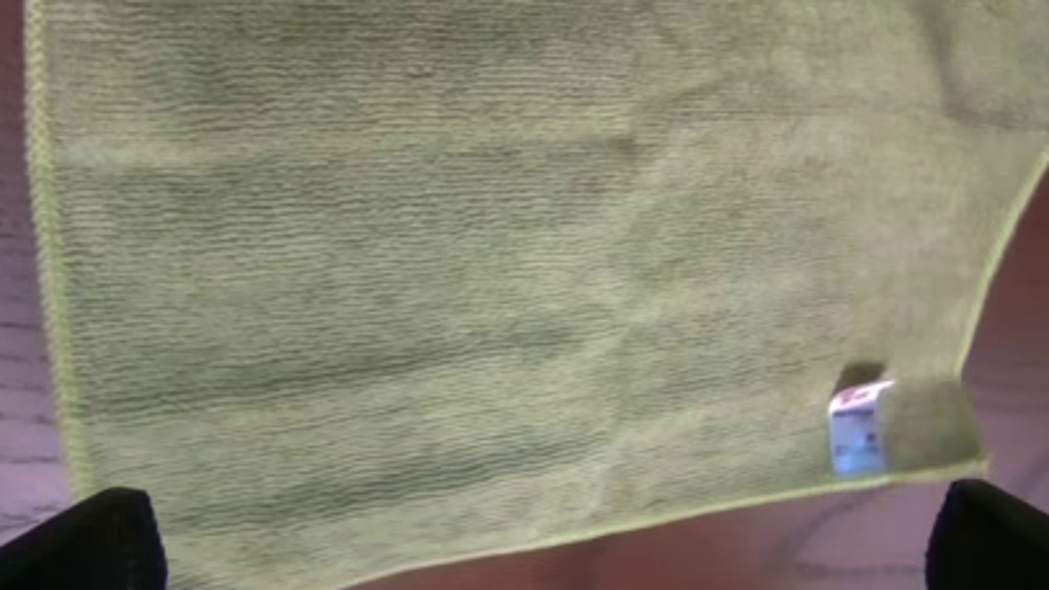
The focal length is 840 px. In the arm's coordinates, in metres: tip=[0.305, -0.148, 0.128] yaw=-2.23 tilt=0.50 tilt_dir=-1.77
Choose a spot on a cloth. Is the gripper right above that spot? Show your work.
Cloth: at (555, 57)
Where the gripper would land: (291, 245)
Offset right in the image ≈ 0.073 m
Offset up in the image ≈ 0.046 m
Image right, in the arm's axes = (cos(yaw), sin(yaw)) = (cos(-2.23), sin(-2.23)) = (-0.612, -0.790)
Image up, in the arm's axes = (-sin(yaw), cos(yaw)) = (0.790, -0.612)
Move = offset right × image right + offset up × image up = 0.073 × (-0.612, -0.790) + 0.046 × (0.790, -0.612) = (-0.008, -0.086) m
New position = tip + move = (0.305, -0.148) + (-0.008, -0.086) = (0.297, -0.234) m
Distance to move = √((-0.008)² + (-0.086)²) = 0.086 m
Lined up (within 0.02 m)? 0.086 ≥ 0.02, so no
